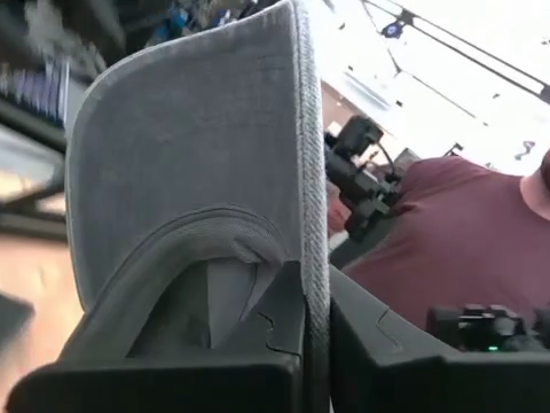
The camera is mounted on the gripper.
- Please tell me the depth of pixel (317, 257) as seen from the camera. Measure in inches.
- approximately 3.4 in
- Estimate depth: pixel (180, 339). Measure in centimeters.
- approximately 15.2 cm
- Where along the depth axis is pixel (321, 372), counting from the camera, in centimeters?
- approximately 8.0 cm
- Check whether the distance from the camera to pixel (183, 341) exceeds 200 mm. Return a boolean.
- false
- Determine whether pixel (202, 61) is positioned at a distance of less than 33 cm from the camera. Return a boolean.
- true
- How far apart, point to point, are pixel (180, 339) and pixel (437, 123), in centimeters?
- approximately 505.9 cm
